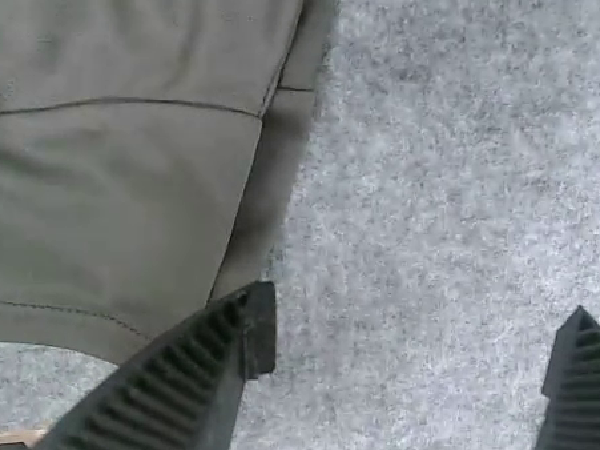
Query: what's the real distance the surface at 413,93 to the surface at 590,437
Use centimeters. A rough figure will do.
Result: about 13 centimetres
Query: How far is the surface at 590,437 from me, looking through this camera? Use centimeters. A rough figure will do.
Result: about 9 centimetres
Query: What is the depth value of the surface at 136,232? Use centimeters. A rough figure will do.
Result: about 20 centimetres
